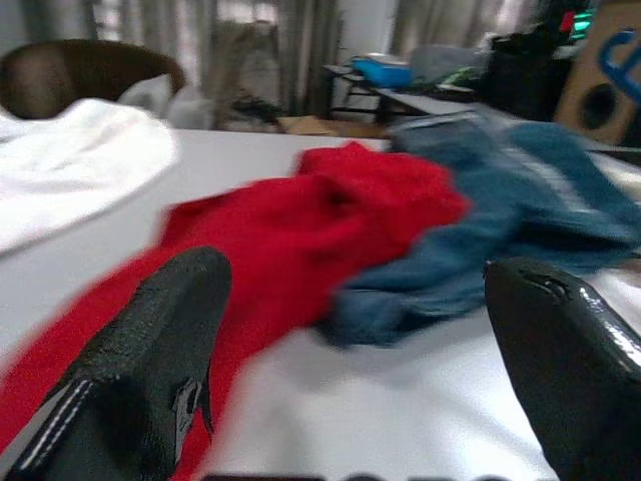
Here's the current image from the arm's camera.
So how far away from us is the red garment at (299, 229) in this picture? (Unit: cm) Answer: 24.8 cm.
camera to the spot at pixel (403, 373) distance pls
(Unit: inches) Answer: 9.7 in.
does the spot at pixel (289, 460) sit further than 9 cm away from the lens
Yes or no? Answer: Yes.
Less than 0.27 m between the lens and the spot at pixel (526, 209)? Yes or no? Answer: No.
